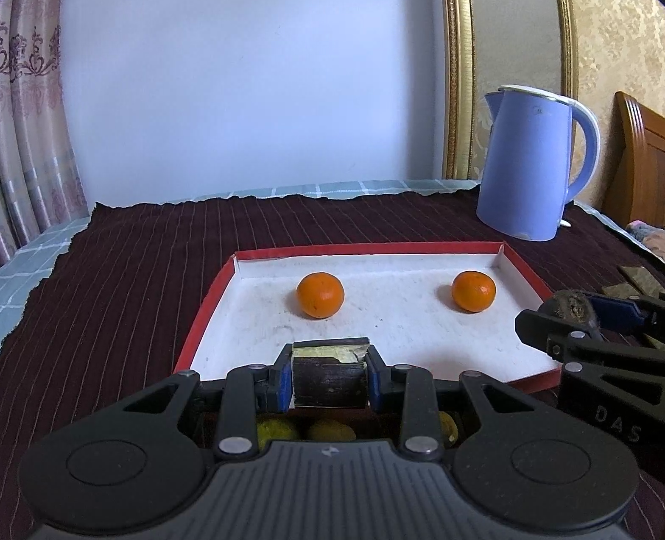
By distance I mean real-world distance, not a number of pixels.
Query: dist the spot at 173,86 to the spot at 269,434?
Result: 93.5 centimetres
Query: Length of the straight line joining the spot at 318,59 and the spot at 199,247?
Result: 60.7 centimetres
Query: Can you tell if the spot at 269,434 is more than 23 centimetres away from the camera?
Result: no
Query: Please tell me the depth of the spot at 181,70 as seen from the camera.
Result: 69.5 centimetres
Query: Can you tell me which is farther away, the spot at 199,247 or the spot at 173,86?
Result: the spot at 173,86
